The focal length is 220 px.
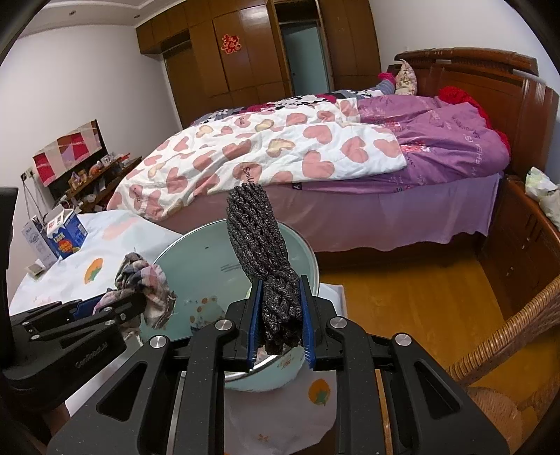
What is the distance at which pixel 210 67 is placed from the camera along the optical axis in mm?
2451

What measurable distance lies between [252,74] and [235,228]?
10.730ft

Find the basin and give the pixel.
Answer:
(307,252)

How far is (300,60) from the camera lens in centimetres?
293.8

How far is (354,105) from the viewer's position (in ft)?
3.153

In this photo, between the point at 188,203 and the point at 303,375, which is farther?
the point at 188,203

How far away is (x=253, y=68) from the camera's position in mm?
2447

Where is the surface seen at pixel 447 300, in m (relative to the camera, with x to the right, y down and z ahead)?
(0.726, 0.303, 0.673)

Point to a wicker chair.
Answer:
[518, 336]

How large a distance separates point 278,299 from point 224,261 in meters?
0.250

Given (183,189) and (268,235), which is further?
(183,189)

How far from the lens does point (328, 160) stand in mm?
670

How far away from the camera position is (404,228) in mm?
714

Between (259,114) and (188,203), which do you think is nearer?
(188,203)

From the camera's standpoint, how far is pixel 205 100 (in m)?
3.218

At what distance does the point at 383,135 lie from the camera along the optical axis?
665mm

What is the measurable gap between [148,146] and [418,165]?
3.525 metres

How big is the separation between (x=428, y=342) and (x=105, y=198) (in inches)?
106.31

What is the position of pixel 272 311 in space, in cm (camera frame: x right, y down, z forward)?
(-0.2, 3.8, 9.7)
